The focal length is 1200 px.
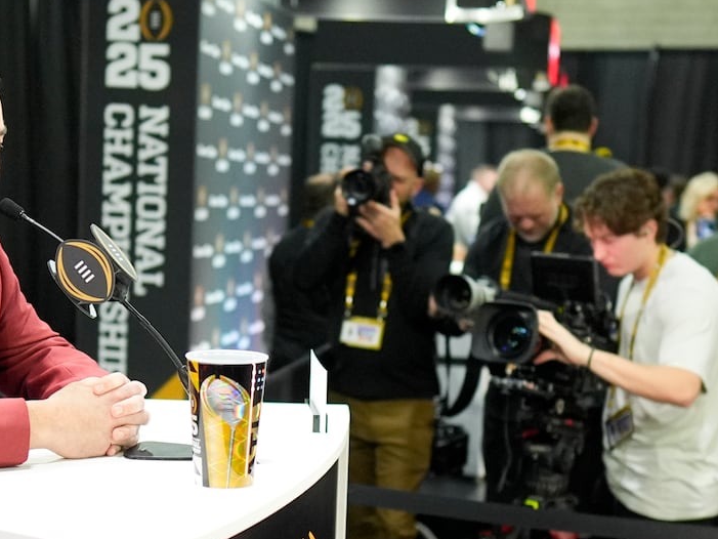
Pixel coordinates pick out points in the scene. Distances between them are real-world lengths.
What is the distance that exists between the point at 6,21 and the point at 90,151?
9.48 ft

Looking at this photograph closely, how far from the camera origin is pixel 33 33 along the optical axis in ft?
23.7

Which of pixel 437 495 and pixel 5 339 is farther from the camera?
pixel 437 495

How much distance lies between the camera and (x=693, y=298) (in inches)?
98.7

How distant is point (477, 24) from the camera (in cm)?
658

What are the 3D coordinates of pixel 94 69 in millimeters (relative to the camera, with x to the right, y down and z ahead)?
(-946, -712, 4369)

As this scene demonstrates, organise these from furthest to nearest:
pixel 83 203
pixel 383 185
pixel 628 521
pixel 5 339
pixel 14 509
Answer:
pixel 83 203 → pixel 383 185 → pixel 628 521 → pixel 5 339 → pixel 14 509

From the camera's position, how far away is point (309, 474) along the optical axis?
54.8 inches

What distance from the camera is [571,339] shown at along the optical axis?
7.89 feet

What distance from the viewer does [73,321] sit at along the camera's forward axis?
7.18m

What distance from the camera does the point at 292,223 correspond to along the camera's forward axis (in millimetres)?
9447

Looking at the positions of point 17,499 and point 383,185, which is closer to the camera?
point 17,499

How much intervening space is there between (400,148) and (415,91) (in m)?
6.17

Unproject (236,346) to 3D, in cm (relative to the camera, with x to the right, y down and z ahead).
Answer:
(-58, 37, 566)

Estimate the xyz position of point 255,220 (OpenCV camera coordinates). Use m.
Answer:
(-0.49, -0.22, 5.66)

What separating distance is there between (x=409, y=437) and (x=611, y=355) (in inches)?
42.2

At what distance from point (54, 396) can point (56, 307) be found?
604 cm

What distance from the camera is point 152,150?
4313 millimetres

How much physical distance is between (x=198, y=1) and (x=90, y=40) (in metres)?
0.43

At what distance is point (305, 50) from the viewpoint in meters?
9.88

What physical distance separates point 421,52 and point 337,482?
6.54 meters

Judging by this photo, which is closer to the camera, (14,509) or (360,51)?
(14,509)

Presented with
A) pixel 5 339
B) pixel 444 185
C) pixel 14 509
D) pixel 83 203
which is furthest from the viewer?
pixel 444 185
